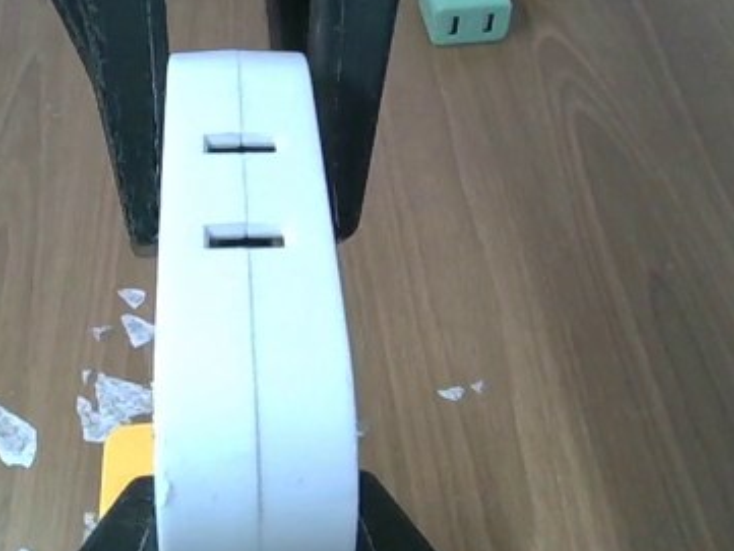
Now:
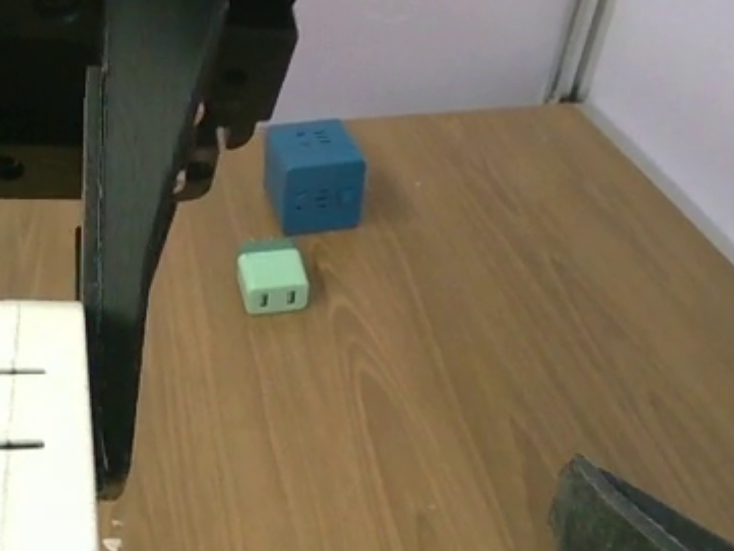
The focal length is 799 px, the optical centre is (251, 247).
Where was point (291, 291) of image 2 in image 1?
[489, 15]
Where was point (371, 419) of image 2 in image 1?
[589, 165]
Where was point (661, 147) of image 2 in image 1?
out of view
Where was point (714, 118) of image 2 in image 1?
out of view
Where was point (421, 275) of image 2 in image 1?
[655, 4]
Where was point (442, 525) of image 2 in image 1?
[684, 289]
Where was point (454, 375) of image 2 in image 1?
[700, 118]
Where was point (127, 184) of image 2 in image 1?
moved
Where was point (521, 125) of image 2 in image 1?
out of view
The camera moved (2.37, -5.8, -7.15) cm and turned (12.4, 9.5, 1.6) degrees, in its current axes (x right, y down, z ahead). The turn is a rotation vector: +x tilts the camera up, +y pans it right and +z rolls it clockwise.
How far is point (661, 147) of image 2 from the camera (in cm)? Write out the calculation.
In image 1: out of view, so can't triangulate
Depth by eye ≈ 67.4 cm
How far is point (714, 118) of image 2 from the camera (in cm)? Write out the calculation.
In image 1: out of view, so can't triangulate
Depth by eye ≈ 60.8 cm
